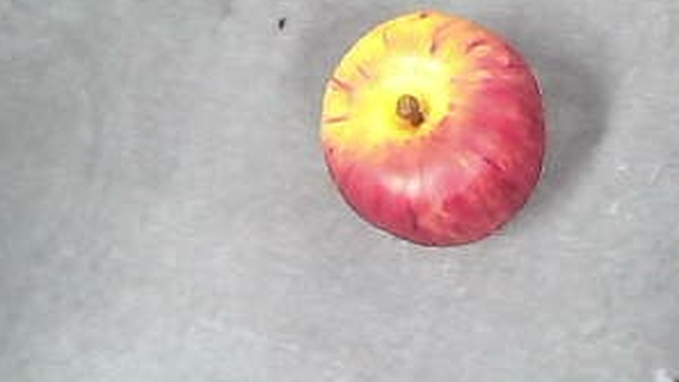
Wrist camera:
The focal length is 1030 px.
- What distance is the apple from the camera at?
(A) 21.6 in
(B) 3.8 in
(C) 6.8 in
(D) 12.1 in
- (D) 12.1 in
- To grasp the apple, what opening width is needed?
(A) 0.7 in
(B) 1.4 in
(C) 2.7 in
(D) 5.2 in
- (C) 2.7 in
